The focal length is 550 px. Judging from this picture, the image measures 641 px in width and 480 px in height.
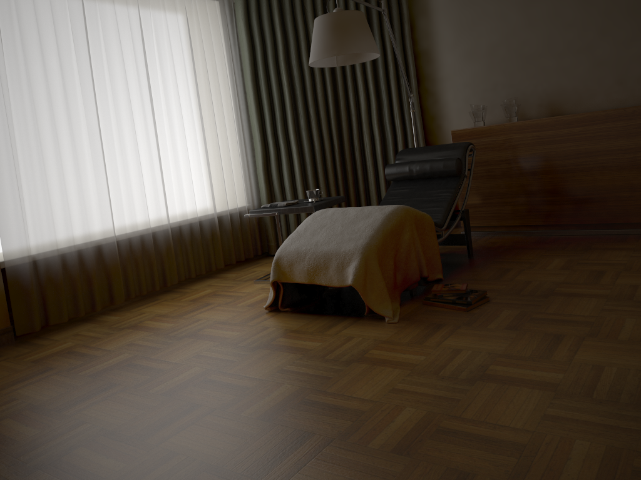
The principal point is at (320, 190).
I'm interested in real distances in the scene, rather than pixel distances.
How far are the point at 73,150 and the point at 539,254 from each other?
309 cm

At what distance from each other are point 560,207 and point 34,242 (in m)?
3.62

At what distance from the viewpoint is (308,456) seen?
63.4 inches

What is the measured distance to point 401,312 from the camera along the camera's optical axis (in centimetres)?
283

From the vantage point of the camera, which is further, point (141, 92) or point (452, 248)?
point (452, 248)

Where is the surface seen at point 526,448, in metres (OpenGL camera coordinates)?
(0.56, -0.71, -1.51)

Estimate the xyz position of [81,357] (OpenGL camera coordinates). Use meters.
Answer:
(-1.20, -0.84, -2.77)

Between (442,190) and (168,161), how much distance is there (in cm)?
200

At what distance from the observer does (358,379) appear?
209cm

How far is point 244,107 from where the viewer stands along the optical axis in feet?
15.6

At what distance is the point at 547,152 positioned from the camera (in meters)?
4.16

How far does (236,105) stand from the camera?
15.4 ft

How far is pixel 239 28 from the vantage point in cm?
470

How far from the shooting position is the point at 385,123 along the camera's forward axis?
495 cm

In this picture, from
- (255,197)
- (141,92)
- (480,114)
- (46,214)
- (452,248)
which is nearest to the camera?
(46,214)

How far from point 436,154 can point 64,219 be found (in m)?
2.55

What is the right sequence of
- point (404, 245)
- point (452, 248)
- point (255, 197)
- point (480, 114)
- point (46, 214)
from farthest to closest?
point (255, 197), point (480, 114), point (452, 248), point (46, 214), point (404, 245)

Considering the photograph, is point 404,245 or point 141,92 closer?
point 404,245

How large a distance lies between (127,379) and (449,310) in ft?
5.06

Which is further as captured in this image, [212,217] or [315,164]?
[315,164]

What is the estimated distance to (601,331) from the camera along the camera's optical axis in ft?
7.39

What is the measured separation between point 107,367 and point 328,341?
104cm

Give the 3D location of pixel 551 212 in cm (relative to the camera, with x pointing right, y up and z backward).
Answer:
(176, -17, -420)
